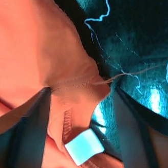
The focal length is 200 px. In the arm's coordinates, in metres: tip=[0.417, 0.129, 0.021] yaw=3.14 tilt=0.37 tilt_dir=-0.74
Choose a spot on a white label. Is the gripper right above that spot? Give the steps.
White label: at (84, 146)
Where the gripper would land: (81, 91)
Gap right in the image ~ 0.002 m
Gap up in the image ~ -0.068 m
Image right, in the arm's axes = (cos(yaw), sin(yaw)) = (cos(3.14), sin(3.14)) = (-1.000, 0.002)
Image up, in the arm's axes = (-sin(yaw), cos(yaw)) = (-0.002, -1.000)
Move = gap right * image right + gap up * image up = 0.002 * (-1.000, 0.002) + (-0.068) * (-0.002, -1.000) = (-0.002, 0.068) m
New position = tip + move = (0.417, 0.129) + (-0.002, 0.068) = (0.415, 0.197) m
Length of the move = sqrt((-0.002)**2 + 0.068**2) = 0.068 m
Lined up (within 0.02 m)? 0.068 >= 0.02, so no
